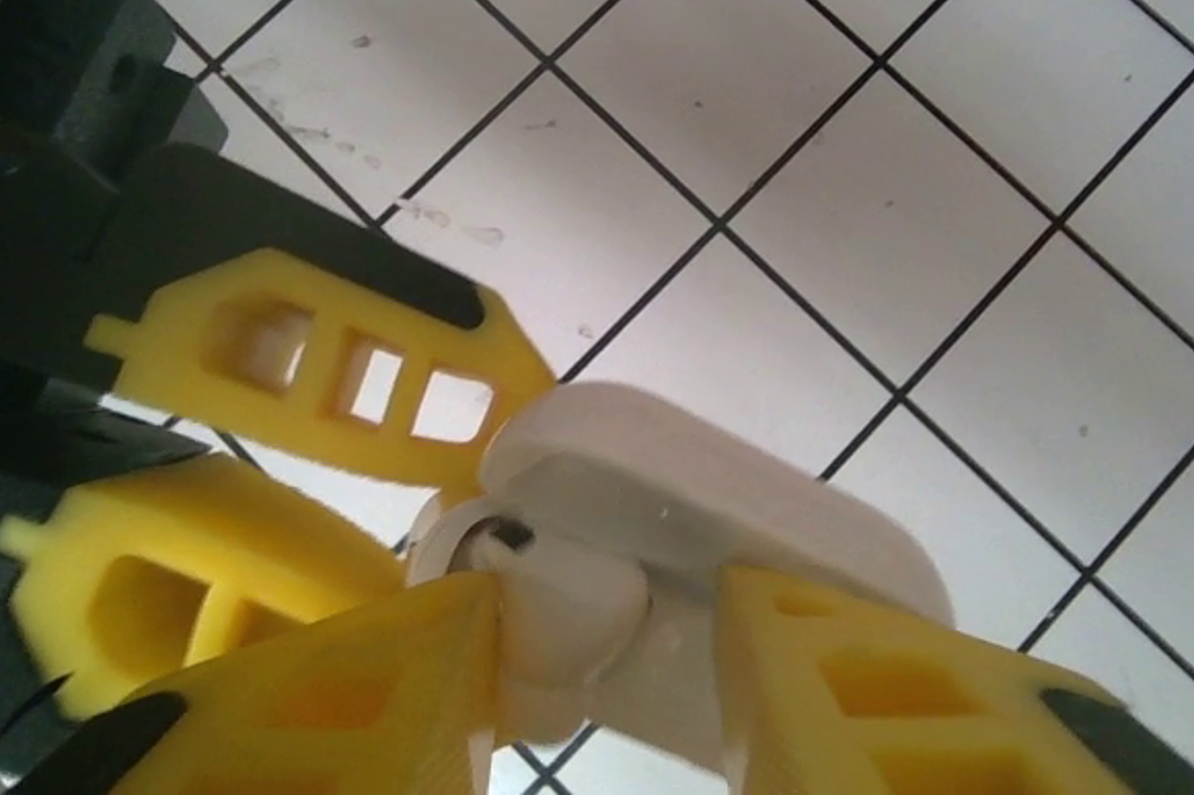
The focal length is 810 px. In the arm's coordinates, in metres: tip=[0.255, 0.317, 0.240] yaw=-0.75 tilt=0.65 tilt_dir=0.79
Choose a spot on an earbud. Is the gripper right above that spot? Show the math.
Earbud: pixel (570, 600)
Spot straight below the gripper: (607, 610)
Gap right in the picture ≈ -0.004 m
Gap up in the picture ≈ 0.003 m
Picture right, in the arm's axes = (cos(yaw), sin(yaw)) = (cos(-0.75), sin(-0.75)) = (0.732, -0.682)
Picture up, in the arm's axes = (-sin(yaw), cos(yaw)) = (0.682, 0.732)
Move = gap right × picture right + gap up × picture up = -0.004 × (0.732, -0.682) + 0.003 × (0.682, 0.732) = (-0.001, 0.005) m
Target = tip + move = (0.255, 0.317) + (-0.001, 0.005) = (0.254, 0.322) m
Length of the move = √((-0.001)² + 0.005²) = 0.005 m
Lined up (within 0.02 m)? 0.005 < 0.02, so yes
